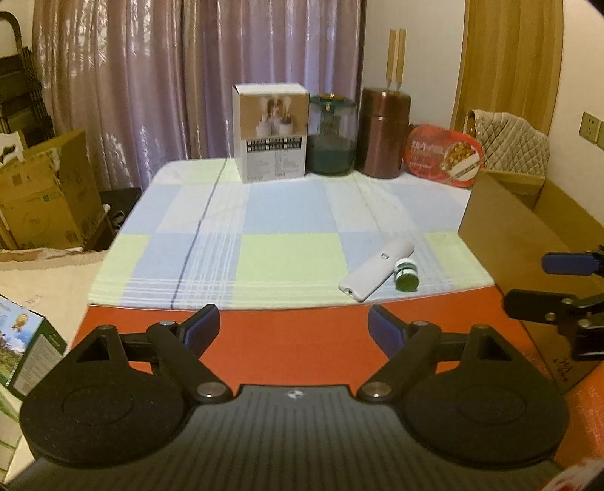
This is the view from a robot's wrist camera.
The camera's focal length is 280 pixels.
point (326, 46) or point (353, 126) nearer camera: point (353, 126)
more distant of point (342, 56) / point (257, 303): point (342, 56)
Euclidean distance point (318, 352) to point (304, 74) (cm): 130.8
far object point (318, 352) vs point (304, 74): point (304, 74)
